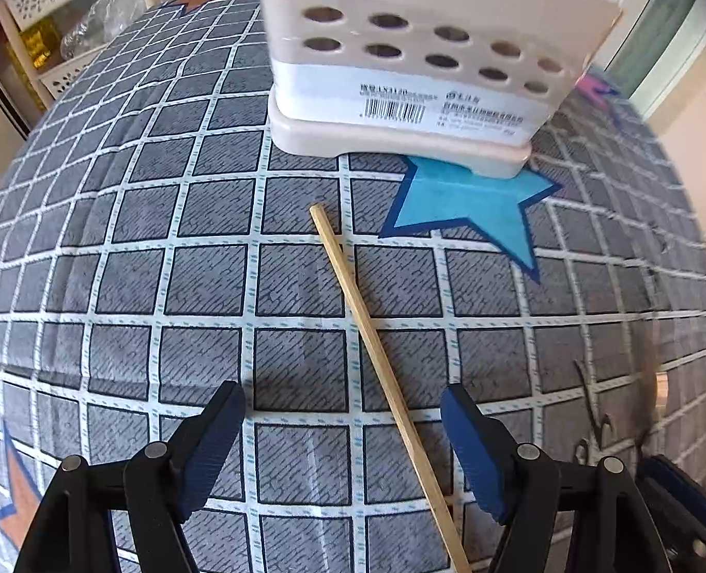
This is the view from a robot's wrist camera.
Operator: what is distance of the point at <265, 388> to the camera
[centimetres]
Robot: about 11.7 cm
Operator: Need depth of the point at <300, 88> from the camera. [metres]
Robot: about 0.123 m
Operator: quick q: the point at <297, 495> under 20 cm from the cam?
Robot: yes
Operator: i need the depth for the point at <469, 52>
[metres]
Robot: about 0.097 m
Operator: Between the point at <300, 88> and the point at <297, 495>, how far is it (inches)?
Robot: about 6.8 in
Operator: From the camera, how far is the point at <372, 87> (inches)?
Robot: about 4.7 in
